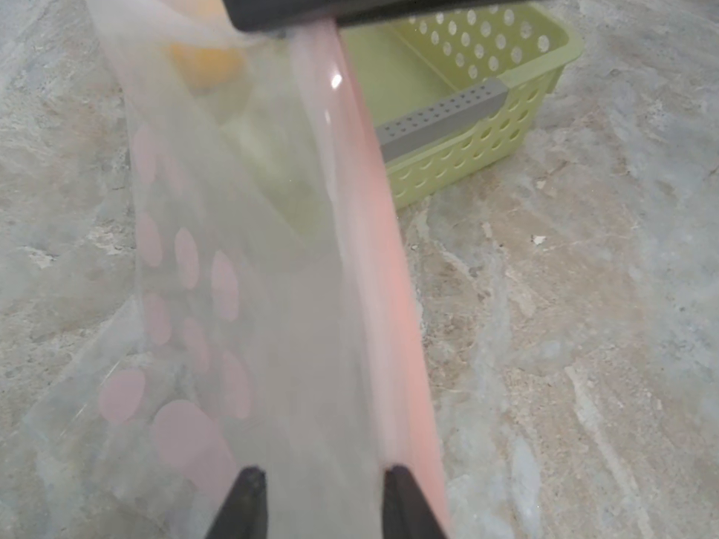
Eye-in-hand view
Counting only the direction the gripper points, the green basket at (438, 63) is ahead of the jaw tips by 33.4 centimetres.
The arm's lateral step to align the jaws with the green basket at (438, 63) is 8.8 centimetres to the right.
